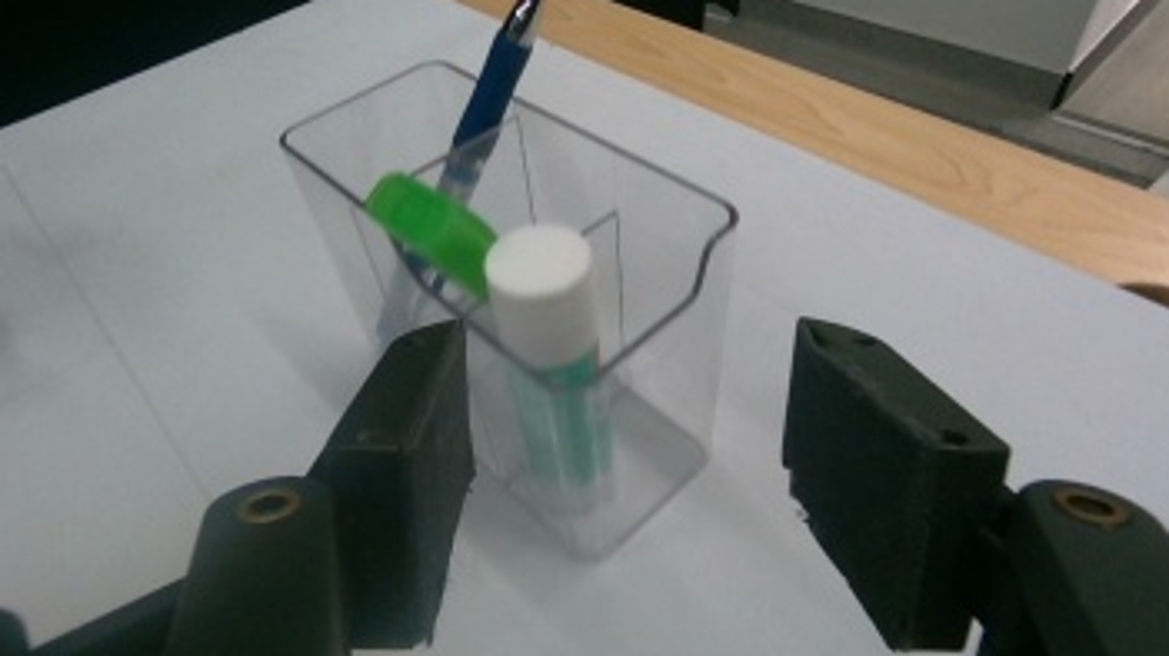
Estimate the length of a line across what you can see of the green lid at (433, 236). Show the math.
Actual size: about 1.4 cm
Edge pixels: (421, 255), (454, 205)
Apparent size = sqrt((454 - 421)^2 + (255 - 205)^2) = 60 px
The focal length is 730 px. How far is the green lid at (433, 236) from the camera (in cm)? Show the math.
Depth = focal length * actual size / apparent size = 730 * 1.4 / 60 = 17.0 cm
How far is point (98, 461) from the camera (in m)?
0.267
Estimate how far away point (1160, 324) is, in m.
0.257
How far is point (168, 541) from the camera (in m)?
0.241
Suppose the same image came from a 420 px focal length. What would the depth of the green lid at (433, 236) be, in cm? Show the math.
Depth = focal length * actual size / apparent size = 420 * 1.4 / 60 = 9.8 cm
